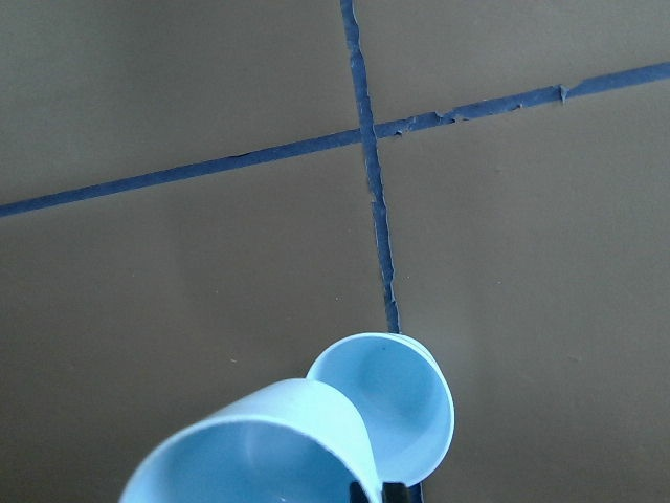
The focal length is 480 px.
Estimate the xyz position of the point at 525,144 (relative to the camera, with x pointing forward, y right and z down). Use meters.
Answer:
(0.308, 0.120, -0.067)

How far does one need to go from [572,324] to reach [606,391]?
0.044 m

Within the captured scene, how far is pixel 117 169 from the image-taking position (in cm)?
38.3

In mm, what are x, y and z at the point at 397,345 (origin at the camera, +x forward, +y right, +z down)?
(313, 39, 62)

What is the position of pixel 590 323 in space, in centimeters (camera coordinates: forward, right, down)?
(29.5, 15.5, 4.5)

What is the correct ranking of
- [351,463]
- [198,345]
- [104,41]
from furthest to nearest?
[104,41] → [198,345] → [351,463]

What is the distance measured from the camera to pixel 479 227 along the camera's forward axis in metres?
0.313

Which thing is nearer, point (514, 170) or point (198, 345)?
point (514, 170)

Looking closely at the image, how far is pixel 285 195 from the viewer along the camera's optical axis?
34.7 centimetres

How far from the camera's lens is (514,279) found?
0.307 meters

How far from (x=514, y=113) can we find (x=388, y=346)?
0.170m

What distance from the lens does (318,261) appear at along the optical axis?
33.9cm

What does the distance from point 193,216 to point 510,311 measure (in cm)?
23.4

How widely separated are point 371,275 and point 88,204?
0.236 m

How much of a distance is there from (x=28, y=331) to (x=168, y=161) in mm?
185

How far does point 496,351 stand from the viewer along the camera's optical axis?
0.308 meters

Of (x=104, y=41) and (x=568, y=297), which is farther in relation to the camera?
(x=104, y=41)

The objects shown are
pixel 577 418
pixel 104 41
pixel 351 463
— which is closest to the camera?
pixel 351 463

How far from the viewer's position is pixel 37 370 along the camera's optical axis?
1.295 feet

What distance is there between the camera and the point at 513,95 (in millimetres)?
311

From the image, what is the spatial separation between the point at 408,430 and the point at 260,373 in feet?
0.368

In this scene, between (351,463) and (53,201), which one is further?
(53,201)

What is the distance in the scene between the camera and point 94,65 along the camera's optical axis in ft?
1.287
